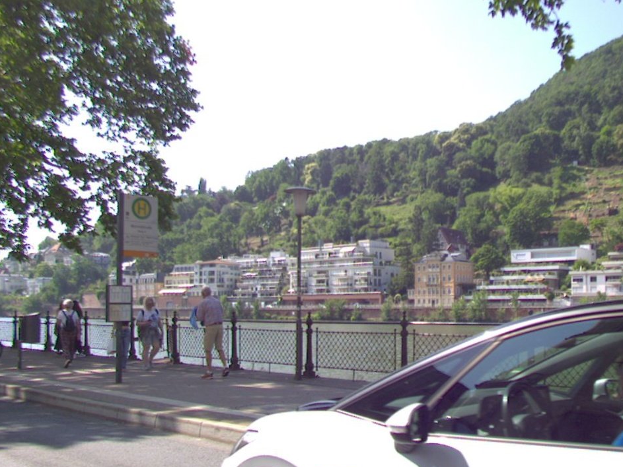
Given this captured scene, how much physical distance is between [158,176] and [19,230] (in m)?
5.98

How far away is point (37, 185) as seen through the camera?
27.6 metres

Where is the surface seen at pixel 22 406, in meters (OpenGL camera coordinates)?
(-4.81, -2.85, -11.45)

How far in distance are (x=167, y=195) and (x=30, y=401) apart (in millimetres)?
13927

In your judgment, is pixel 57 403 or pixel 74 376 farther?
pixel 74 376

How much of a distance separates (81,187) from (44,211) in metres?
4.50

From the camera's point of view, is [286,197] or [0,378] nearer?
[0,378]

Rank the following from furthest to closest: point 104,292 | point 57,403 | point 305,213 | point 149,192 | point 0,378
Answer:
point 149,192, point 305,213, point 104,292, point 57,403, point 0,378

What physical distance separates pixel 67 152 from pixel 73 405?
1789 cm

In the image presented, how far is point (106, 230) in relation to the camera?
25008mm

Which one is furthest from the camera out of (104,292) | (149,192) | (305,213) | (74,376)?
(149,192)

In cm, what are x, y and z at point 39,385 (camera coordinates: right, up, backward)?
(-538, -300, -1367)

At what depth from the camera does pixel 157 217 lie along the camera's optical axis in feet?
42.7

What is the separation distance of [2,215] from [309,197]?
57.8 ft

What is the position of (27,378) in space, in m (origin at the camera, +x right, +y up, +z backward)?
(-6.27, -3.18, -15.28)

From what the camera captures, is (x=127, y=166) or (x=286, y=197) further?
(x=127, y=166)

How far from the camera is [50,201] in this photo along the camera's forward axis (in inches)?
1087

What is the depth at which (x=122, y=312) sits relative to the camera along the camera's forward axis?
40.9 ft

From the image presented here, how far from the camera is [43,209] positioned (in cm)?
2552

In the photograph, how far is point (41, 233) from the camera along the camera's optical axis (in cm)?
2427

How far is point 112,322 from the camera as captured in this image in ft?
40.5

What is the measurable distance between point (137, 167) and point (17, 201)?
521 centimetres

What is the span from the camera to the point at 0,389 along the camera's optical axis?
30.8 ft
